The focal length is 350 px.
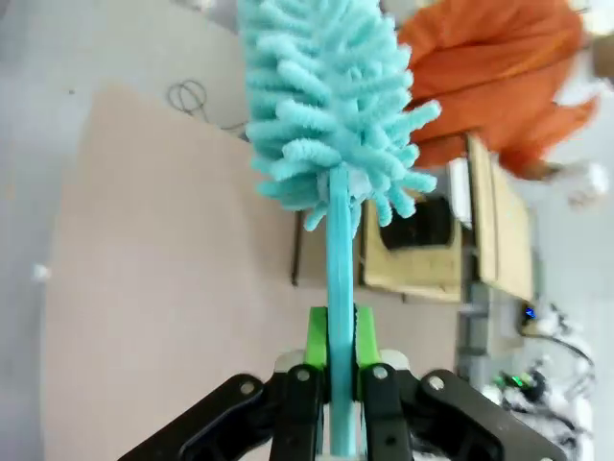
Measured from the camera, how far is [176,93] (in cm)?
139.1

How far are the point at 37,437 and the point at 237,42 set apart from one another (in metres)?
1.892

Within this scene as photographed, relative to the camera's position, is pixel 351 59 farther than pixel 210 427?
Yes

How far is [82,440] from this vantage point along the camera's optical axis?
1.093ft

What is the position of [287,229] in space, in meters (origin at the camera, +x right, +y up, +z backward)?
(-0.037, 0.012, -0.634)

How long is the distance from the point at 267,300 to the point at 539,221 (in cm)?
355.0

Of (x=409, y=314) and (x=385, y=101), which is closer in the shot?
(x=385, y=101)

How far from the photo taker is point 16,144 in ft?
2.875

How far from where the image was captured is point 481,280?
38.7 centimetres

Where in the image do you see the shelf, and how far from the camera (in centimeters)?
(495, 230), 44.0 centimeters

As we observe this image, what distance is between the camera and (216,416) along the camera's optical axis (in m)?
0.086

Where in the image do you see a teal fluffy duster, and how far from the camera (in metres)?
(325,96), 0.131 metres

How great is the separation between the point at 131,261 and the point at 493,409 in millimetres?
453

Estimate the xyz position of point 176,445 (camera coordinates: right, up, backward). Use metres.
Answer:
(-0.034, -0.054, -0.075)

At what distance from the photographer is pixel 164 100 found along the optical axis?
4.426ft

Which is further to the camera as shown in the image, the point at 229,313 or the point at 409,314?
the point at 409,314

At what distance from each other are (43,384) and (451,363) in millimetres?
1165

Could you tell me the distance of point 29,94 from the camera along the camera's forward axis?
90.6 cm

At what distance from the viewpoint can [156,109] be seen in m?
0.470
